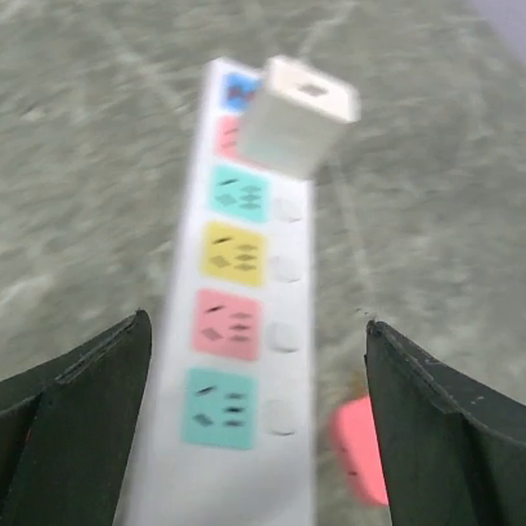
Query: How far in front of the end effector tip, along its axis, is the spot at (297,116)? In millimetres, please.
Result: 159
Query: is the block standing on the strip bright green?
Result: no, it's white
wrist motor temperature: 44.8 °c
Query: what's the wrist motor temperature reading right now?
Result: 44.8 °c
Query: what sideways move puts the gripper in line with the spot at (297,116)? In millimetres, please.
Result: 15 right
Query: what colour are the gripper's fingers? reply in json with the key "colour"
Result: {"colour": "black"}
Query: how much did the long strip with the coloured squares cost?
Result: i can't tell its price from a photo.
